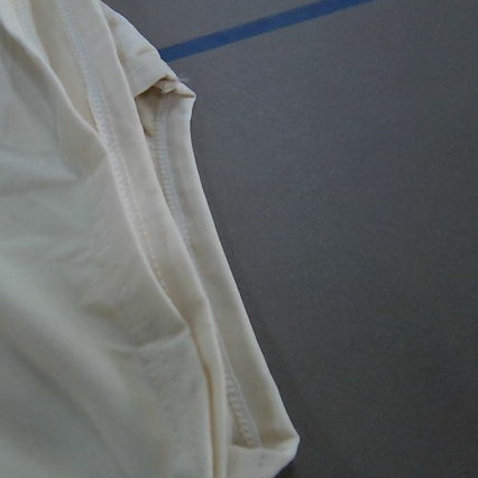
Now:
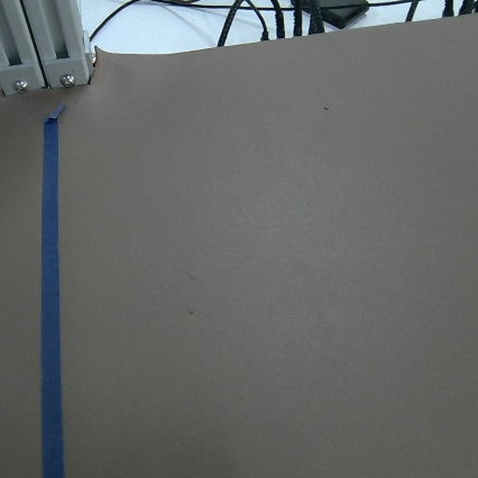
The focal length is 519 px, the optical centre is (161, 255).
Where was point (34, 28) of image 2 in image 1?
out of view
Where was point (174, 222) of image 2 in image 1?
out of view
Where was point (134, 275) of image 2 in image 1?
out of view
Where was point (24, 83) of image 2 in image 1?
out of view
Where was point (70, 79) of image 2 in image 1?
out of view
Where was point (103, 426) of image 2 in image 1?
out of view
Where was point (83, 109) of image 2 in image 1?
out of view
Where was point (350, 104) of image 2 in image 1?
out of view
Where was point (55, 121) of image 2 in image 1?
out of view
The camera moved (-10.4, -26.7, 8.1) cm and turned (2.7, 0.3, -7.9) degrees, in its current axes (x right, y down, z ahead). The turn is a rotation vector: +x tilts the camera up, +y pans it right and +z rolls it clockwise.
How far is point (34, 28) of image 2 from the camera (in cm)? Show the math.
Same point in image 1: out of view, so can't triangulate
Estimated depth ≈ 32.8 cm
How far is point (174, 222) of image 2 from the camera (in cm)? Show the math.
Same point in image 1: out of view, so can't triangulate
Estimated depth ≈ 30.8 cm
